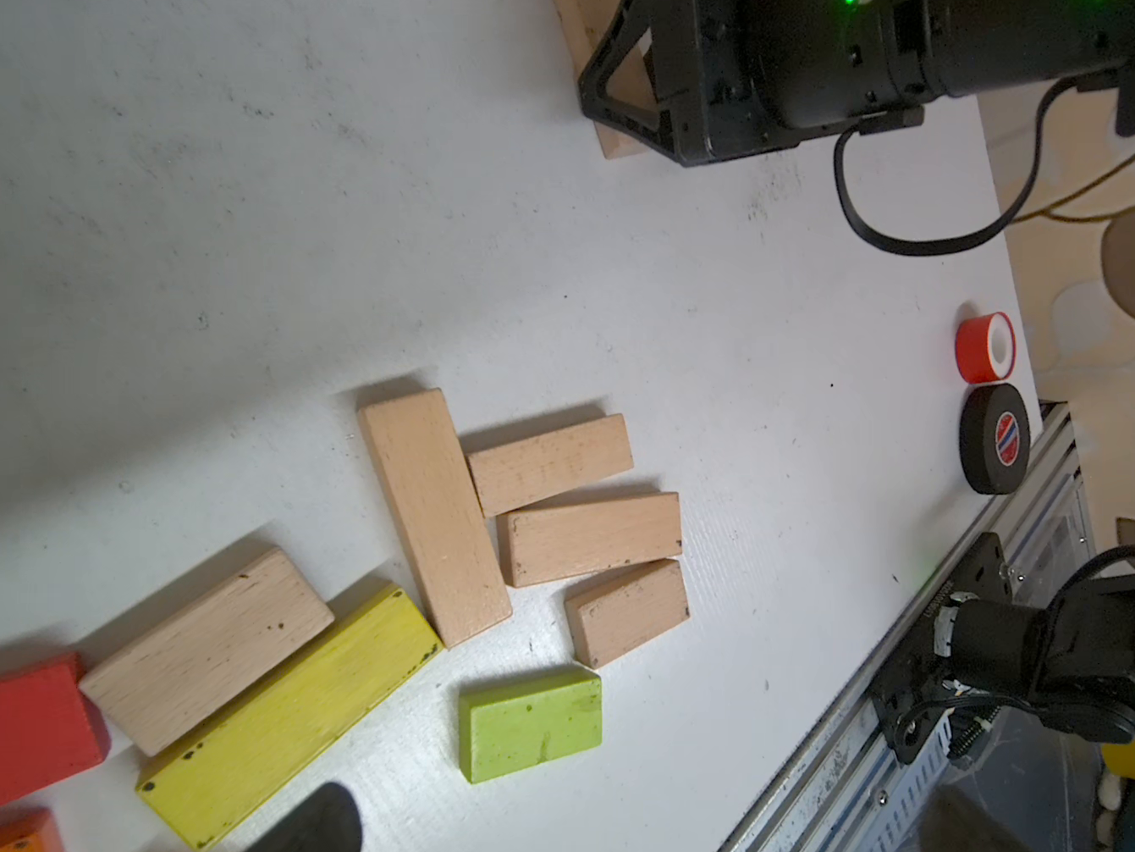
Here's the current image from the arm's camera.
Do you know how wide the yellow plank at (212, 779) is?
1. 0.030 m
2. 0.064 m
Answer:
1
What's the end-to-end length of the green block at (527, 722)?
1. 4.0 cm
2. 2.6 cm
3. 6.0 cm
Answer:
3
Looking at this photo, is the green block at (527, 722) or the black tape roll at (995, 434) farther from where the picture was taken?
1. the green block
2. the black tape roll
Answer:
2
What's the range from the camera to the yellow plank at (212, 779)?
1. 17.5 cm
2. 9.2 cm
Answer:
1
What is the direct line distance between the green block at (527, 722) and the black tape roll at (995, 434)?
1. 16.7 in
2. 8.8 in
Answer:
1
